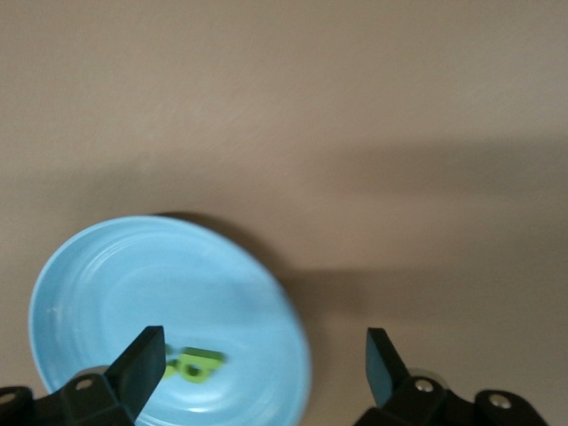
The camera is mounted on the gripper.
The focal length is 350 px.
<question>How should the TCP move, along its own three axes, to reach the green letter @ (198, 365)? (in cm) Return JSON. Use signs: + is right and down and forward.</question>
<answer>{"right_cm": -5.4, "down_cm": 5.2, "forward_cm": 7.9}</answer>
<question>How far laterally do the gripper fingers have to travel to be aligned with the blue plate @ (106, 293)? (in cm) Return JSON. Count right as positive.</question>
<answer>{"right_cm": -12.3}</answer>
